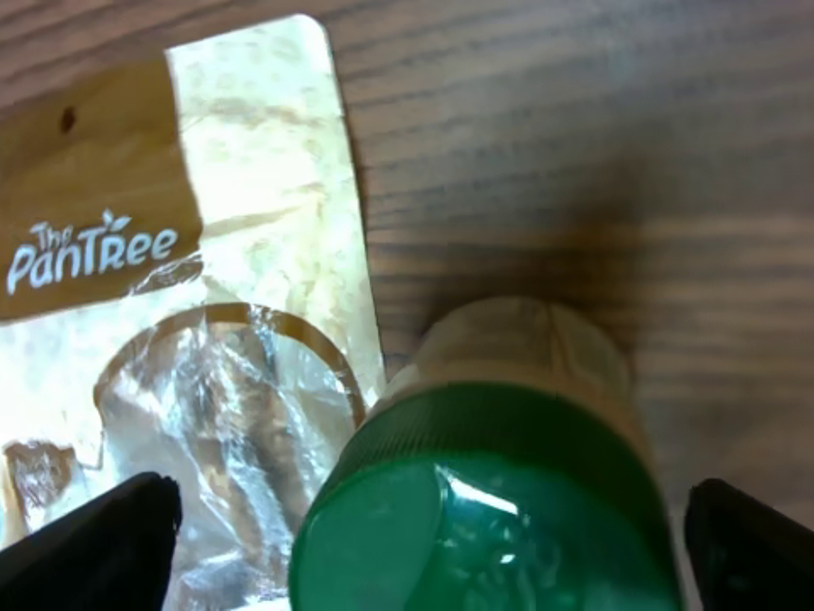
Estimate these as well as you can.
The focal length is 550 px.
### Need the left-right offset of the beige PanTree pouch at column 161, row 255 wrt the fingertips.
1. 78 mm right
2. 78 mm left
2.

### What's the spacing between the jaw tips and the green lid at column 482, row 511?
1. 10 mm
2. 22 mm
2.

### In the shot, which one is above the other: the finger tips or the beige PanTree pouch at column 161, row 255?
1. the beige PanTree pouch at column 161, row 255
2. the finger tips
1.

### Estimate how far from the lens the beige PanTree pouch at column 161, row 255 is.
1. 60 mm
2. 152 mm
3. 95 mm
2.

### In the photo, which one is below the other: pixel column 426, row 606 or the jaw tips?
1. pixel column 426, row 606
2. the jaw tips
1.

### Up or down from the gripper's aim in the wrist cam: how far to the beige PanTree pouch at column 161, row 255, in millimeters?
20 mm up

